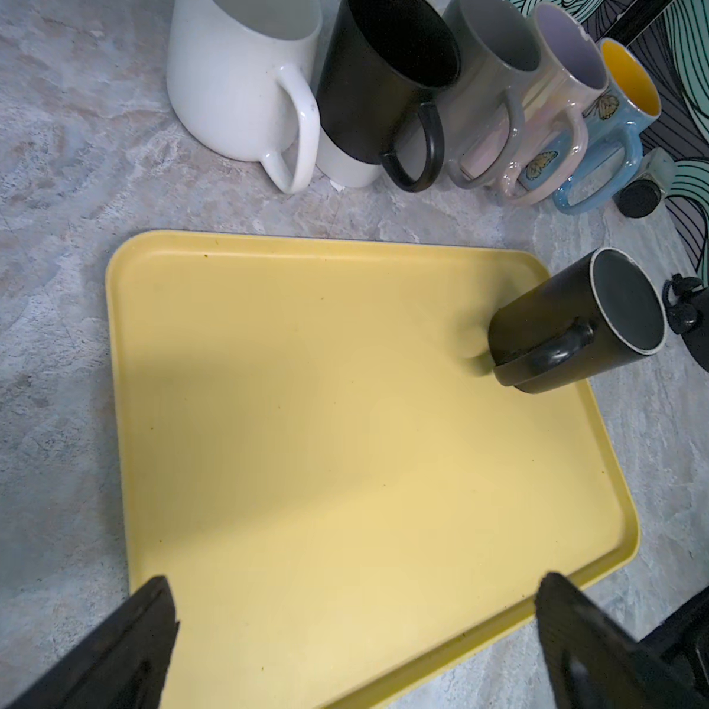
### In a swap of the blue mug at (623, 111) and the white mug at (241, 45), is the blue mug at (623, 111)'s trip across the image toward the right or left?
Left

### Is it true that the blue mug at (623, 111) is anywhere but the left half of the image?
Yes

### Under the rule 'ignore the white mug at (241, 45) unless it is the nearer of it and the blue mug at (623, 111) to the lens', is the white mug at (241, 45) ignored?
No

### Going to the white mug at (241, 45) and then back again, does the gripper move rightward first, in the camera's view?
No

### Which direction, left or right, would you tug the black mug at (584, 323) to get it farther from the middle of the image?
Right

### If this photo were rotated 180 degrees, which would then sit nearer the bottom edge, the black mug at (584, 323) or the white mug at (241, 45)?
The white mug

